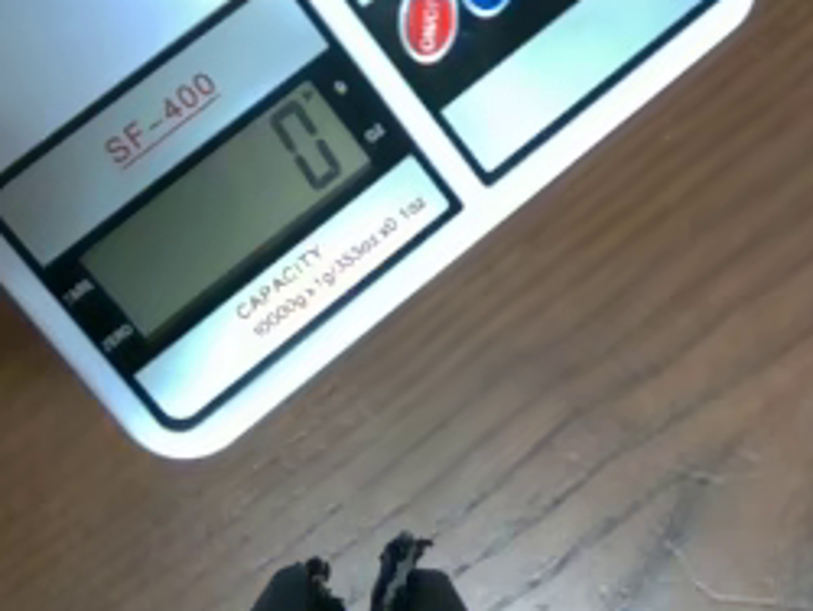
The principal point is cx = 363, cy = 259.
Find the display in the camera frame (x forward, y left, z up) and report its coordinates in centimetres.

[18.9, 2.0, 1.2]

